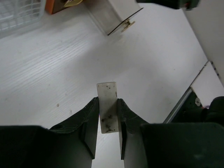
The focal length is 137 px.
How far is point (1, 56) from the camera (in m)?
0.220
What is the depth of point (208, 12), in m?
0.491
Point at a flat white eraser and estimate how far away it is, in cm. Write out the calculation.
Location: (106, 91)
Opposite edges: (106, 82), (110, 132)
Size in the image = √((110 - 106)² + (132 - 82)²) = 50 px
Real size ≈ 5.4 cm
Distance = focal length × real size / size in the image = 137 × 5.4 / 50 = 14.8 cm
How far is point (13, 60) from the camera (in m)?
0.227
